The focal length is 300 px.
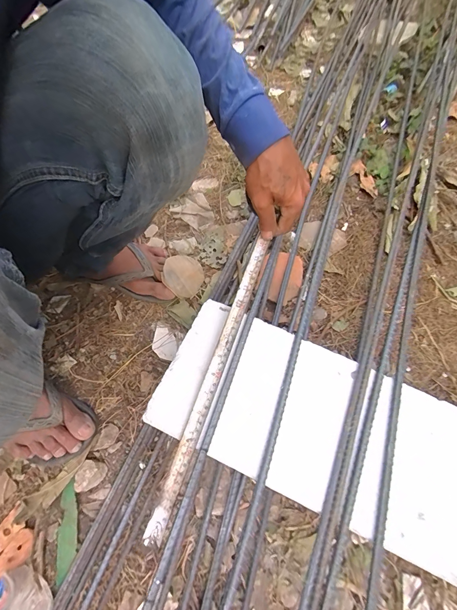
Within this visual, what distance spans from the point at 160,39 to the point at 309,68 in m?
0.873

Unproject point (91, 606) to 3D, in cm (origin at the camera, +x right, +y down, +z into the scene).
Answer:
(-18.2, 39.9, 39.3)

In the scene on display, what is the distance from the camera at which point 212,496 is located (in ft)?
1.446

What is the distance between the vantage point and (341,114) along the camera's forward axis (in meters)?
0.791

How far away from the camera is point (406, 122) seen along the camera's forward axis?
0.732 metres

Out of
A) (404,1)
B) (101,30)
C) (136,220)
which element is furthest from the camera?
(404,1)

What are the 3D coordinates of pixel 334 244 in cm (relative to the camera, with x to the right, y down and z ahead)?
(23.0, -13.1, 64.5)

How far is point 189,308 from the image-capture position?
58.1 centimetres

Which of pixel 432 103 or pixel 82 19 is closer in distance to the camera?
pixel 82 19

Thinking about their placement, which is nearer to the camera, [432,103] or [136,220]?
[136,220]

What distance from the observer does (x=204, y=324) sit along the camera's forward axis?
44.9 cm

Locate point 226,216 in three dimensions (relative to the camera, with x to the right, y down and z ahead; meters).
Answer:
(-0.005, -0.206, 0.687)

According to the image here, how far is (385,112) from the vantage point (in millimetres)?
759

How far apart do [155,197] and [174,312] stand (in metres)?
0.325

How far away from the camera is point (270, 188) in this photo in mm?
380

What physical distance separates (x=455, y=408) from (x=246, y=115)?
46.9 cm

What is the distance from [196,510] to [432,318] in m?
0.524

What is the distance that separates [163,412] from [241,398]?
107 mm

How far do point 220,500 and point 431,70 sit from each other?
1077 millimetres

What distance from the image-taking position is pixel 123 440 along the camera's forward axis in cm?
48.0

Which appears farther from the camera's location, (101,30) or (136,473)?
(136,473)

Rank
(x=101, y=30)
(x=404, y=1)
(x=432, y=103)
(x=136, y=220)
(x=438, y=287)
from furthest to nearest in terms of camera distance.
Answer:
1. (x=404, y=1)
2. (x=432, y=103)
3. (x=438, y=287)
4. (x=136, y=220)
5. (x=101, y=30)

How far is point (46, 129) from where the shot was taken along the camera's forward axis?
0.671 feet
